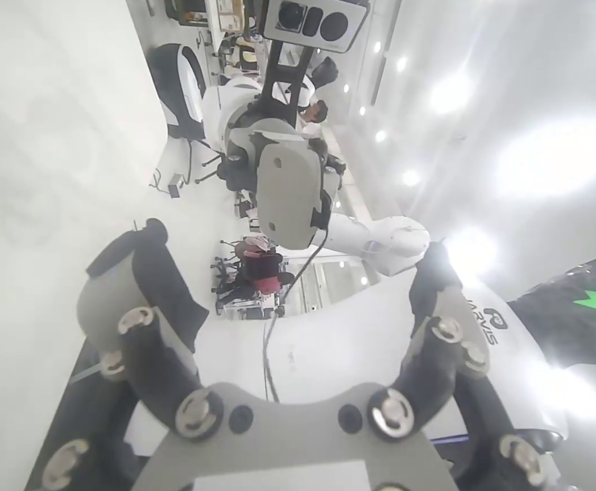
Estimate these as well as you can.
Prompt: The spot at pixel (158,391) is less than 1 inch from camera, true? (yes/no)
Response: No.

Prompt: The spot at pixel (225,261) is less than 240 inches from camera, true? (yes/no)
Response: Yes.

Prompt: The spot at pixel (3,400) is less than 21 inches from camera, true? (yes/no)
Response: Yes.

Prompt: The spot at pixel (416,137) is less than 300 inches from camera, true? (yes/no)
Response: Yes.

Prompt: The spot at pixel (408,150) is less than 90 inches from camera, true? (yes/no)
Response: No.

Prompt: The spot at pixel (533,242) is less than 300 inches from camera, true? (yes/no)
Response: Yes.

